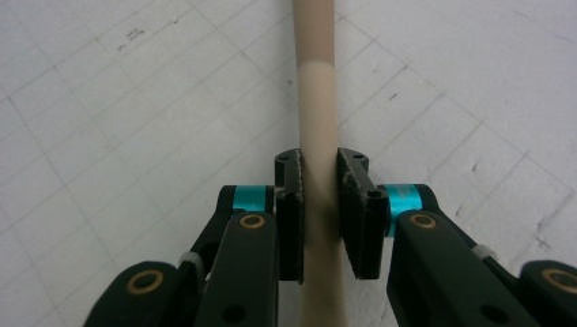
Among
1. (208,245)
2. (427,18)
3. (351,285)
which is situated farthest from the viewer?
(427,18)

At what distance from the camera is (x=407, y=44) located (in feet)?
0.44

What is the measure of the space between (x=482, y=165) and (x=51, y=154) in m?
0.18

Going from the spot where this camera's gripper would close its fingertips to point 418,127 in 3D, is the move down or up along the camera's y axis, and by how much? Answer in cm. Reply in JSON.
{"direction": "up", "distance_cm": 2.1}

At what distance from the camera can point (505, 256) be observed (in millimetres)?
102

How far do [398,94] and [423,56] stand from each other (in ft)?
0.08

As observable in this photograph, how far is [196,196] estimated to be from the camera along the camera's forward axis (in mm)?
116

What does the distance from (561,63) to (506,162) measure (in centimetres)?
5.5

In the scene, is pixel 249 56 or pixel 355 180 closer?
pixel 355 180

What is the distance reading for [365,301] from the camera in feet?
0.31

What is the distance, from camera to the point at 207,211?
4.46 inches

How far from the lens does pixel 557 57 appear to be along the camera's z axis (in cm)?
12.7

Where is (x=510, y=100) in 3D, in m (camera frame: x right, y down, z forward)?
(0.092, -0.026, 0.122)

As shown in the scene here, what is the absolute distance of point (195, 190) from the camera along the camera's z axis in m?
0.12

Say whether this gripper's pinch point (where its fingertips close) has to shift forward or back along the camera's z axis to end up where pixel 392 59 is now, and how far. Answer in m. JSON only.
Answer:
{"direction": "forward", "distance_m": 0.019}

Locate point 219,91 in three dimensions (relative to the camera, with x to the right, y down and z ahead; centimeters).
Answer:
(-3.0, -3.2, 13.1)

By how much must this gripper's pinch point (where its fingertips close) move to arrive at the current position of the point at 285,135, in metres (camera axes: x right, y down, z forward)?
(-0.010, -0.018, 0.010)

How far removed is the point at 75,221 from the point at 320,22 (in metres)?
0.12

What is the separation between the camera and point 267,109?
0.13 m

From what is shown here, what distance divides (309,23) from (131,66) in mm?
90

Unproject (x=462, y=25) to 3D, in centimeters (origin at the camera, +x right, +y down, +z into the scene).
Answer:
(8.0, -6.4, 13.6)

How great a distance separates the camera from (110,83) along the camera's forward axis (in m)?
0.14

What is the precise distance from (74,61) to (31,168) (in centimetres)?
5.4

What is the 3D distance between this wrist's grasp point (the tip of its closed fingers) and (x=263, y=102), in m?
0.04

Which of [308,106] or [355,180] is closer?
[355,180]

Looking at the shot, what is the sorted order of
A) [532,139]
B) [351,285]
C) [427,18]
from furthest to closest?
[427,18] → [532,139] → [351,285]
